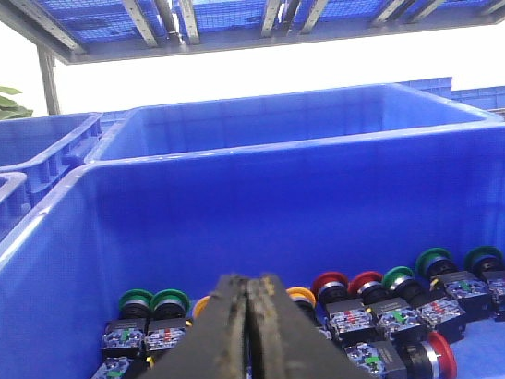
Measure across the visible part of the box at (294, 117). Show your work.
Actual size ~ 44.4 cm
Edges: (103, 136), (452, 103)
Size in pixels = sqrt((452 - 103)**2 + (136 - 103)**2) = 351 px
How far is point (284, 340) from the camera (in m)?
0.079
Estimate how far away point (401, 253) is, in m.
0.475
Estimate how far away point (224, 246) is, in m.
0.456
